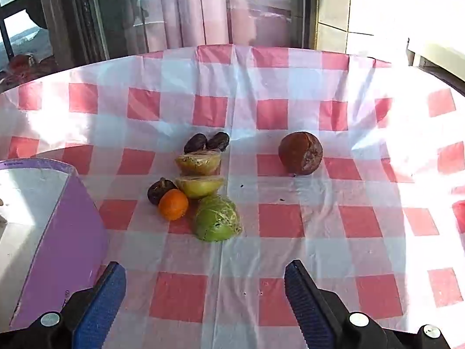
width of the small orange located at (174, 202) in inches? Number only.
1.5
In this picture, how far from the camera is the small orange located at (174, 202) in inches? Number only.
12.8
